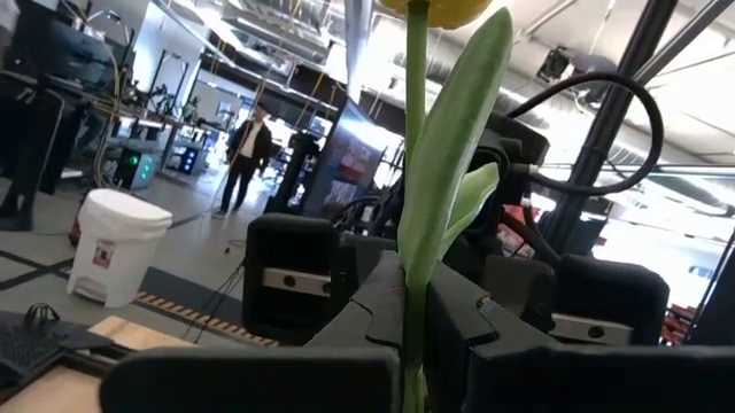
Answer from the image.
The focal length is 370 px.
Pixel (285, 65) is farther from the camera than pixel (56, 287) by 2.83 m.
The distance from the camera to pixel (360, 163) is 1.45 m.
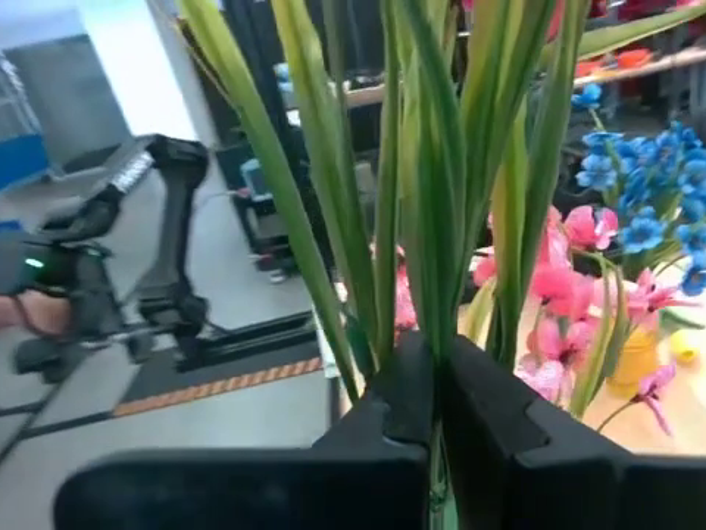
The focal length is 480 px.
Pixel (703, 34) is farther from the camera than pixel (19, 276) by 2.57 m.
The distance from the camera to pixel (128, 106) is 5.10 m.
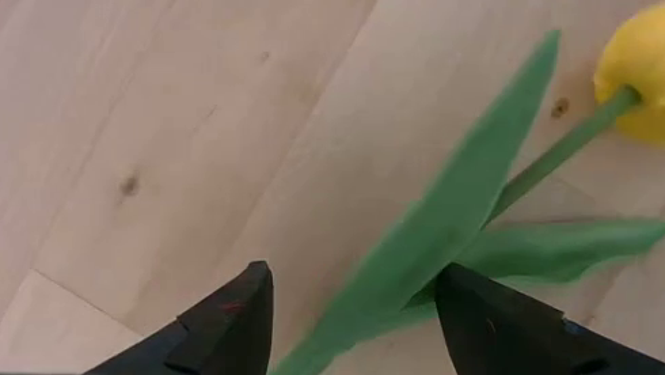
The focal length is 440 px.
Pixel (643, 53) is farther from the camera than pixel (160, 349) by 0.03 m.
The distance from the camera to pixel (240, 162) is 0.12 m.
